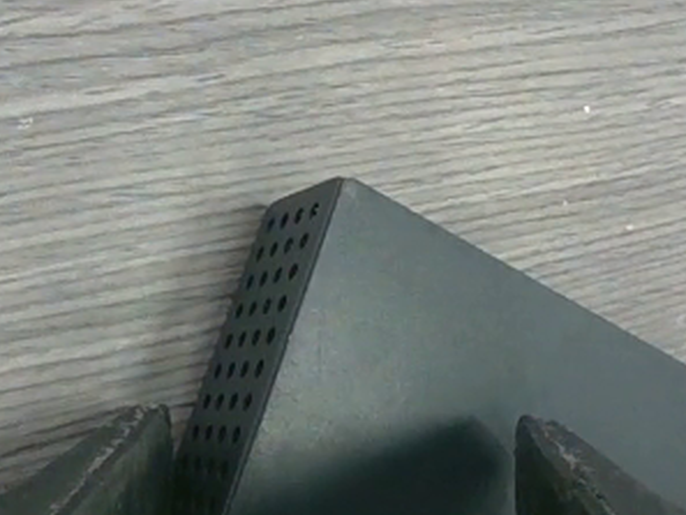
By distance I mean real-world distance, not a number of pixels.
The vector from the point at <116, 287> to the point at <419, 273> has a length of 5 cm.
Between the point at <578, 451> and the point at <312, 135>, the distance is 7 cm.
In terms of distance to the camera, between the point at <578, 451> and the point at <453, 384> the larger belongs to the point at <453, 384>.
In the real scene, the point at <453, 384> and the point at <128, 72> are separated by 7 cm, point to point.
Measured from the camera, the point at <419, 273> is 15 cm away.
The point at <128, 72> appears at a camera distance of 16 cm.
The point at <116, 287> lies at roughly 15 cm from the camera.
